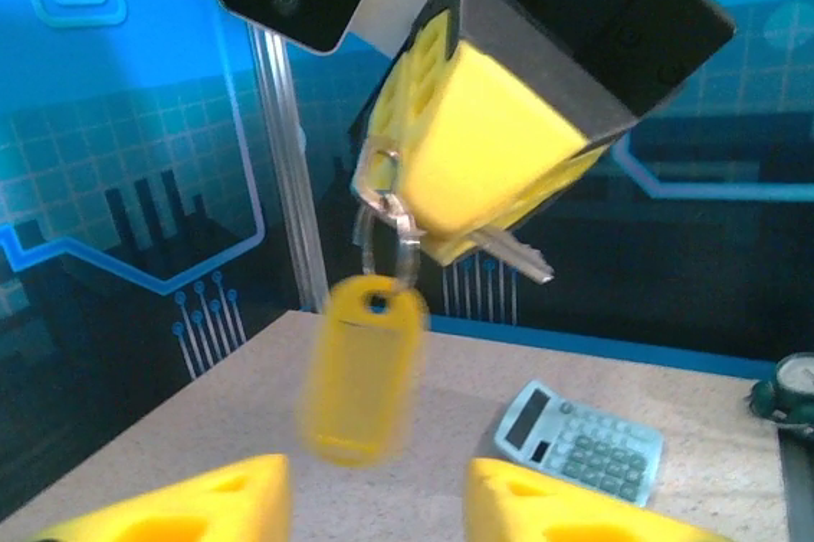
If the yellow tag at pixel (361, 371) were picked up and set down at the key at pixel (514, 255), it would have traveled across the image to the right.
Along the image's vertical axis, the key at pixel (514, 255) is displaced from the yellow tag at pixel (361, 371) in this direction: up.
